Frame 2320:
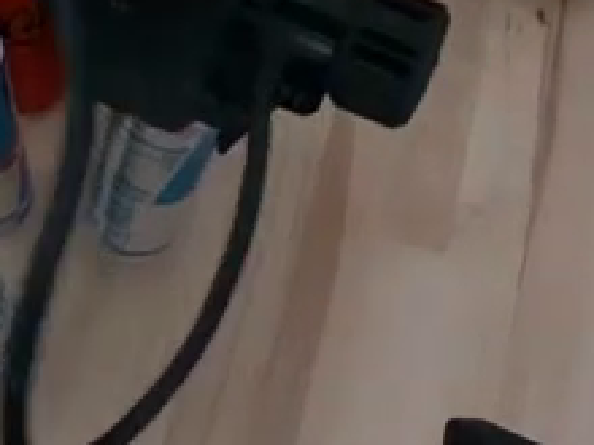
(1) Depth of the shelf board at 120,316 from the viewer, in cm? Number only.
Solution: 48.0
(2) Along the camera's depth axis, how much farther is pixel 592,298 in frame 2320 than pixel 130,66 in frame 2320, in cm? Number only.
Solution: 31.1
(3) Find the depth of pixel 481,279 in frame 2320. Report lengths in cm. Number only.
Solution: 58.1
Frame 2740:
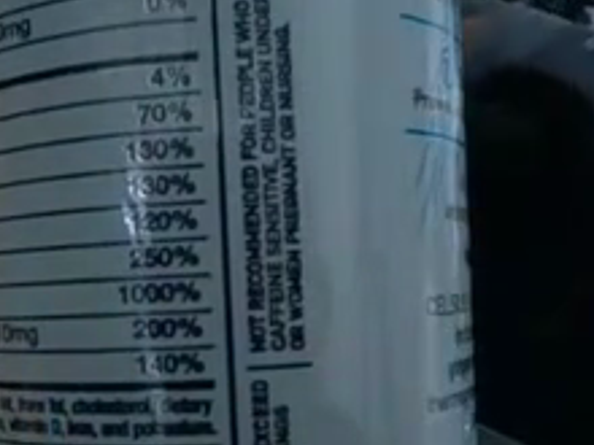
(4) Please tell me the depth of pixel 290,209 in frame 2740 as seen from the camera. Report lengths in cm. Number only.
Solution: 7.3
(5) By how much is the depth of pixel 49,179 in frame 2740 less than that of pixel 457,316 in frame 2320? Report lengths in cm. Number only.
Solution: 49.3
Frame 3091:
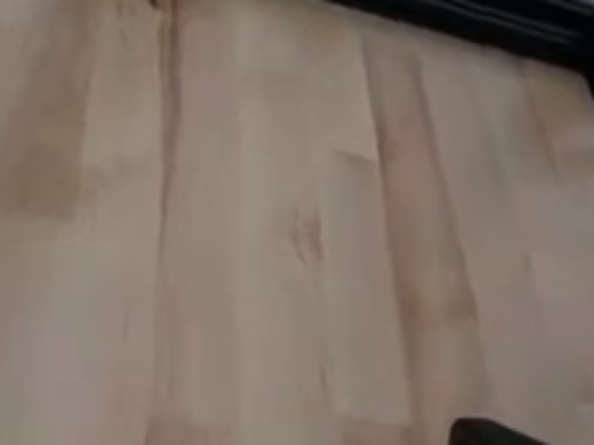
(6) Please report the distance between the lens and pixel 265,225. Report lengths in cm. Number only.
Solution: 49.3
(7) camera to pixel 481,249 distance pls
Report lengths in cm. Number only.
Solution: 55.2
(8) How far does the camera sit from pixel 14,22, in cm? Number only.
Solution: 52.4
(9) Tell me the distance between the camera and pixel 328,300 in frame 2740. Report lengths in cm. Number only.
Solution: 7.4
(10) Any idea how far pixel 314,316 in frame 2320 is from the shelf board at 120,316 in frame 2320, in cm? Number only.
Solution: 12.9
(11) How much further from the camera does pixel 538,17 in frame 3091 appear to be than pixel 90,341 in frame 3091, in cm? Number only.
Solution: 35.8
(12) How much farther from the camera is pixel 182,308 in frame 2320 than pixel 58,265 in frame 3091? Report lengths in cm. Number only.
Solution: 7.3
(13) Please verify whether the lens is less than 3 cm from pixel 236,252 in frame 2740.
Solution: Nope.
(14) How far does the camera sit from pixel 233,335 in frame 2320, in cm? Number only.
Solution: 53.4
